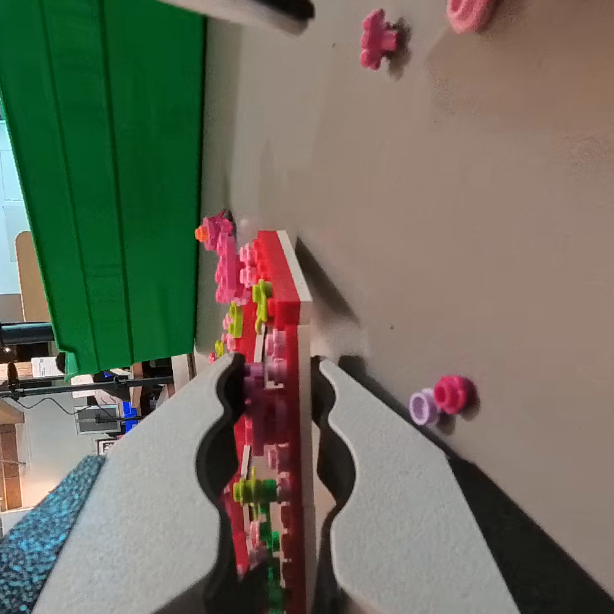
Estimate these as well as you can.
Determine whether the point at <51, 548> is positioned farther from the camera than the point at <421, 432>. Reply YES or NO.
NO
Camera-to-point at <422, 127> range, in cm? Tell me briefly.
Maybe 11.0 cm.
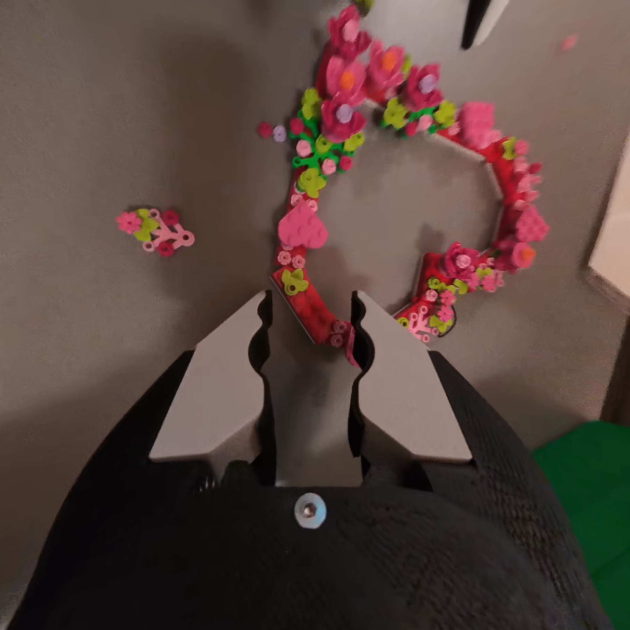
Determine whether the point at <287, 432> is positioned farther from the camera than the point at <624, 373>. Reply YES or NO.
NO
Camera-to-point at <362, 545> range, in cm? Tell me briefly.
Maybe 4.6 cm.
